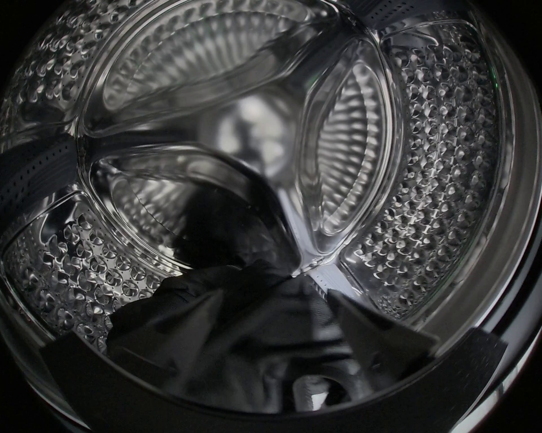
The real-world distance between the spot at pixel (374, 194) and the spot at pixel (360, 225) is approximately 6.6 centimetres.
The spot at pixel (330, 89) lies at a distance from the spot at pixel (373, 146) of about 13.2 centimetres.
Of the two, the spot at pixel (360, 225) and the spot at pixel (373, 146), the one nearest the camera is the spot at pixel (373, 146).
The spot at pixel (297, 244) lies at roughly 23.2 centimetres from the camera.
The direct distance between the spot at pixel (297, 244) and the spot at pixel (311, 173) works out to 11.5 centimetres.
